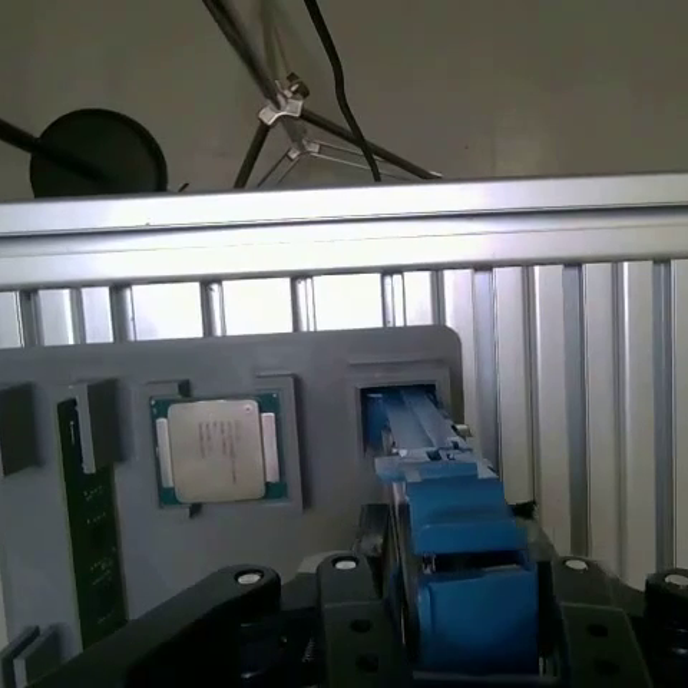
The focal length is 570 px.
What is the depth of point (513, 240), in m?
0.25
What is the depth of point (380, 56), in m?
1.03
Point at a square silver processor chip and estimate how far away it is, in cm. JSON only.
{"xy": [217, 449], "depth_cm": 23.2}
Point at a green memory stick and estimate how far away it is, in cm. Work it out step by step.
Location: (88, 532)
Endpoints: (69, 525), (116, 521)
Apparent size = sqrt((116 - 69)^2 + (525 - 521)^2) = 47 px
Actual size ≈ 1.9 cm
Distance from the camera = focal length * actual size / apparent size = 570 * 1.9 / 47 = 23.0 cm
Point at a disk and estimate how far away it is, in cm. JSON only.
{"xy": [437, 489], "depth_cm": 12.1}
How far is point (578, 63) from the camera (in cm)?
104.1
